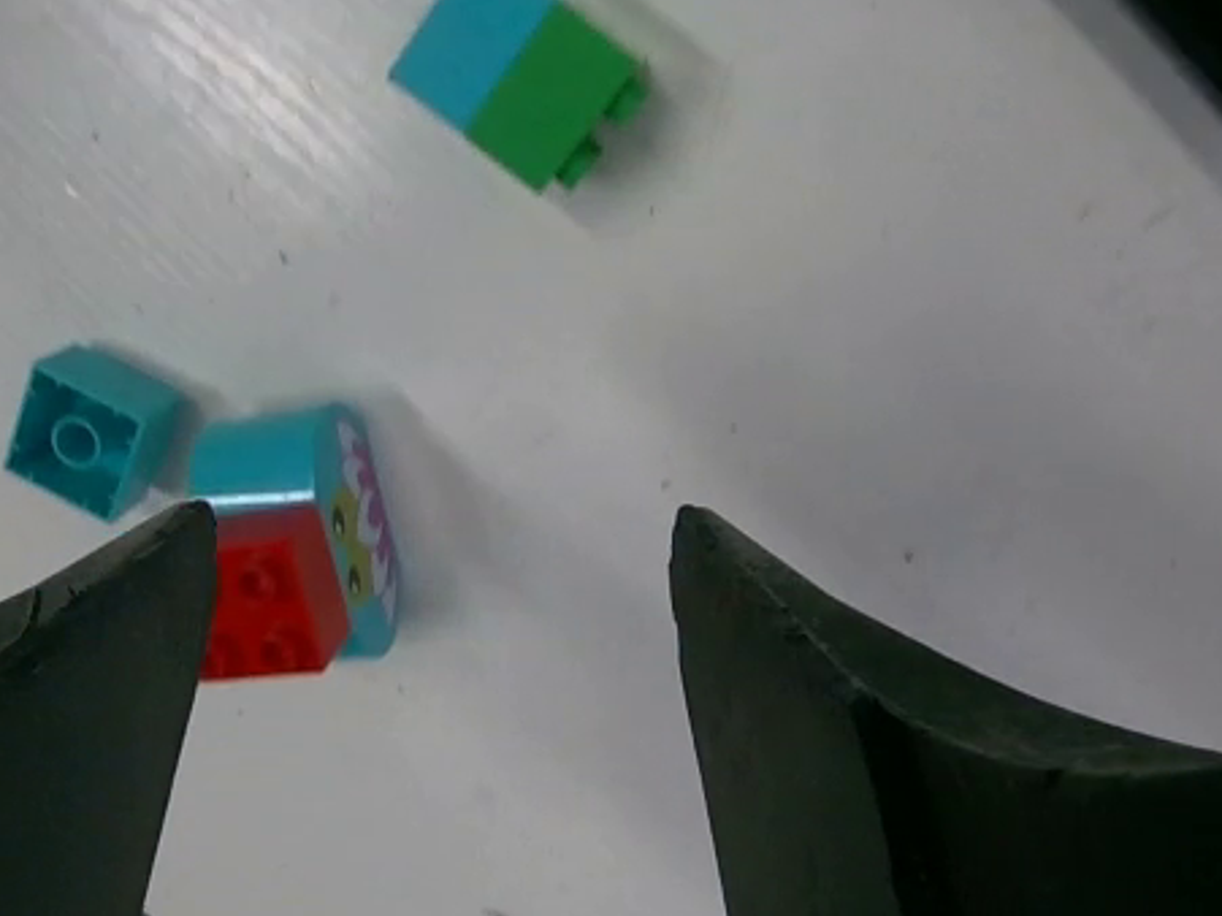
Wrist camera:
Would it be a mistake to describe the cyan block @ (96, 415) as being to the right of the blue brick @ (494, 6) in this photo?
Answer: Yes
Would moving the gripper rightward in the image take it from the blue brick @ (494, 6) toward the cyan block @ (96, 415)?
Answer: No
